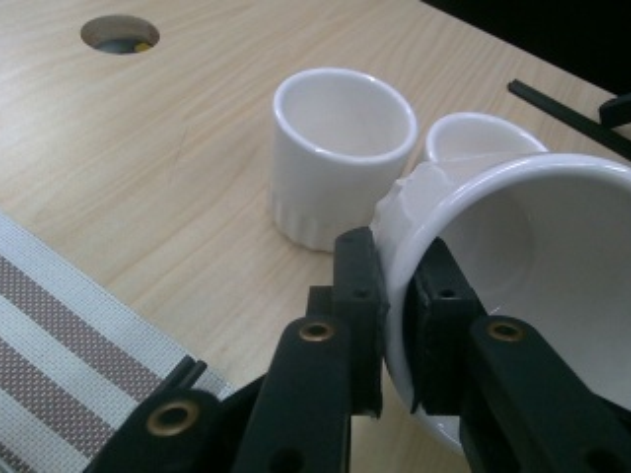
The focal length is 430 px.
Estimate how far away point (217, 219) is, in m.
0.22
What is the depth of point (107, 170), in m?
0.22
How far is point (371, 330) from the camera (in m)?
0.08
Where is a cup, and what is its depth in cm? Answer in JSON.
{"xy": [346, 125], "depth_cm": 21.3}
